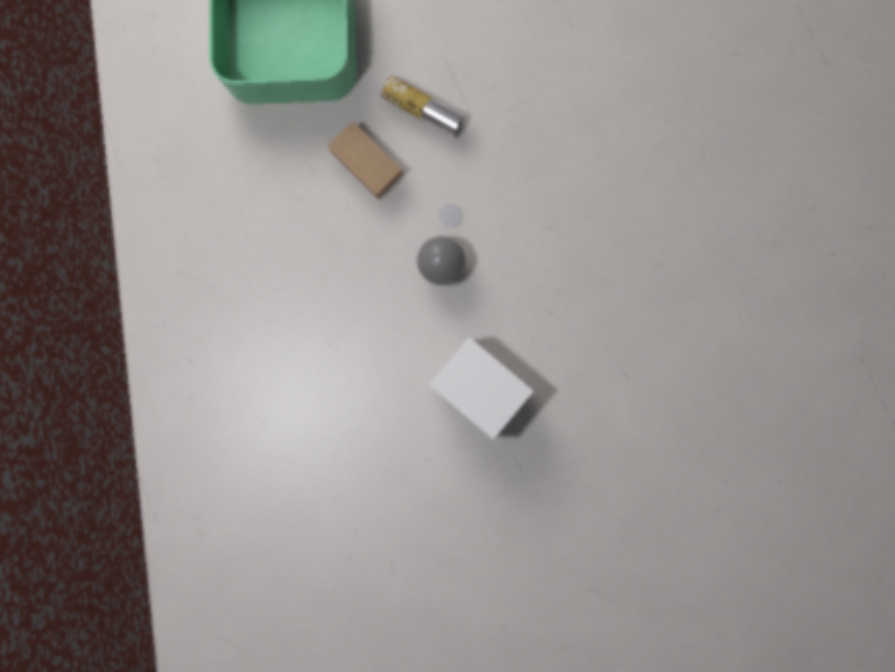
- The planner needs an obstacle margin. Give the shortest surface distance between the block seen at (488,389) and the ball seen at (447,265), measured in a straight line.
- ~4.8 cm.
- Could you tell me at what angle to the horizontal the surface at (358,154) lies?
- ~1 degree.
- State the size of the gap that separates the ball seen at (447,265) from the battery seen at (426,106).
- ~8.5 cm.
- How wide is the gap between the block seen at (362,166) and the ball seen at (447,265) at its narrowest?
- ~5.6 cm.
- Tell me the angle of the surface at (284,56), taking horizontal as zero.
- ~0 degrees.
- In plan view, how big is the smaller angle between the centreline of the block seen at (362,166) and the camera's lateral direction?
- ~45 degrees.
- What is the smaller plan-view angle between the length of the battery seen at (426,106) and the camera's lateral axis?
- ~30 degrees.
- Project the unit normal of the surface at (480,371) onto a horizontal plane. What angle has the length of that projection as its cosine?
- ~90 degrees.
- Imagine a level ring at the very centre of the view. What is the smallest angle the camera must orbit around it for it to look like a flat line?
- ~86 degrees.
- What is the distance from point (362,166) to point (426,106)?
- ~7.2 cm.
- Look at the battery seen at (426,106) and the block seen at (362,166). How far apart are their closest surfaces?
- ~3.2 cm.
